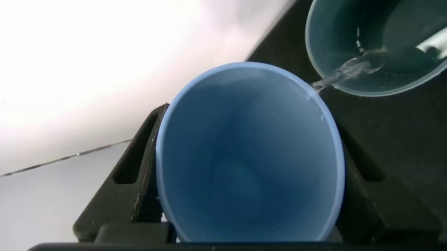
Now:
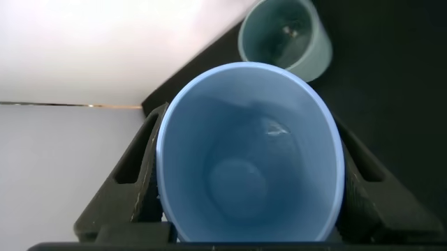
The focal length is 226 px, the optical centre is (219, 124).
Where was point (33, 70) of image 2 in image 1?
[92, 120]
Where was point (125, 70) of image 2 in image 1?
[176, 92]
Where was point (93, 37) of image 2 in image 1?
[131, 73]
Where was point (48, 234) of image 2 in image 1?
out of view
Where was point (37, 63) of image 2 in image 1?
[92, 113]
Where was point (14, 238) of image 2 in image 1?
out of view
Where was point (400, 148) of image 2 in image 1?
out of view
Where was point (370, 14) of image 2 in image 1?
out of view
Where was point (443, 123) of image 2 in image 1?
out of view
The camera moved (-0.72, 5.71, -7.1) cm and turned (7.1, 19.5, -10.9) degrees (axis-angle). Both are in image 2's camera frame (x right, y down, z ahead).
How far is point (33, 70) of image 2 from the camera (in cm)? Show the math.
Match in image 1: (92, 120)
Lens distortion: small
Corrected for the turn = (92, 120) rotated by (-7.1, -19.5, 10.9) degrees = (-37, 111)
Parallax in x = -37 - 33 = -70 px
Pixels from centre = -37 - 219 = -256 px
Depth = (focal length * move right - pixels from centre * move ahead) / parallax = (226 * (-0.72) - (-256) * (-7.1)) / (-70) = (-162.72 - 1817.6) / (-70) = -1980.32 / (-70) = 28.3 cm
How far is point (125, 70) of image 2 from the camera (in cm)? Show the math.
Match in image 1: (176, 92)
Lens distortion: small
Corrected for the turn = (176, 92) rotated by (-7.1, -19.5, 10.9) degrees = (94, 102)
Parallax in y = 102 - 70 = 32 px
Pixels from centre = 102 - 124 = -22 px
Depth = (focal length * move down - pixels from centre * move ahead) / parallax = (226 * 5.71 - (-22) * (-7.1)) / 32 = (1290.46 - 156.2) / 32 = 1134.26 / 32 = 35.4 cm
